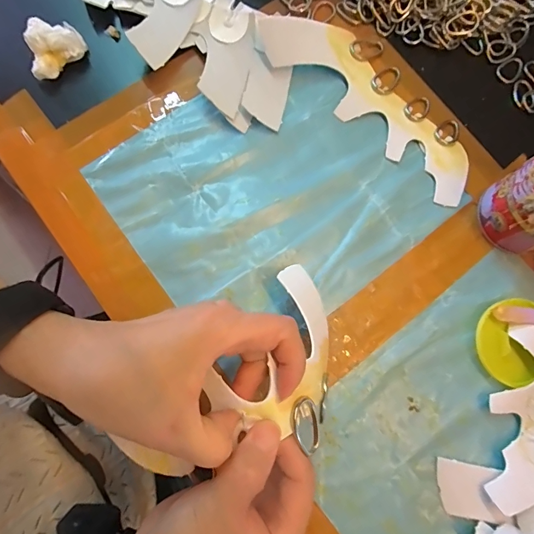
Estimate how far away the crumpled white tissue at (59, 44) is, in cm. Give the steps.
Opposite edges: (27, 46), (87, 46)
Real size ≈ 5.0 cm
Apparent size = 87 − 27 = 60 px
Focal length ≈ 370 px
Depth = focal length × real size ÷ apparent size = 370 × 5.0 ÷ 60 = 30.8 cm
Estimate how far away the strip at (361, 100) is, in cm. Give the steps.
Opposite edges: (259, 12), (465, 185)
Real size ≈ 22.7 cm
Apparent size = √((465 − 259)² + (185 − 12)²) = 269 px
Depth = focal length × real size ÷ apparent size = 370 × 22.7 ÷ 269 = 31.2 cm
